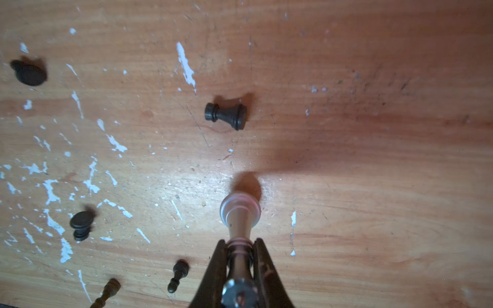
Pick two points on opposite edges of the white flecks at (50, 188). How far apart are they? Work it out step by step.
Real span: about 2.4 cm
Opposite edges: (49, 179), (52, 201)
Span in the image = sqrt((52 - 49)^2 + (201 - 179)^2) = 22 px
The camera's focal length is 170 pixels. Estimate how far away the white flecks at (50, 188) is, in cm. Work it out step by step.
Depth = focal length * real span / span in the image = 170 * 2.4 / 22 = 18.5 cm
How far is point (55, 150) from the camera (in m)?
0.165
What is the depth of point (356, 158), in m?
0.125
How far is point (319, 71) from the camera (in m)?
0.114
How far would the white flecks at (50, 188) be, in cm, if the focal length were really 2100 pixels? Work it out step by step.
Depth = focal length * real span / span in the image = 2100 * 2.4 / 22 = 229.1 cm
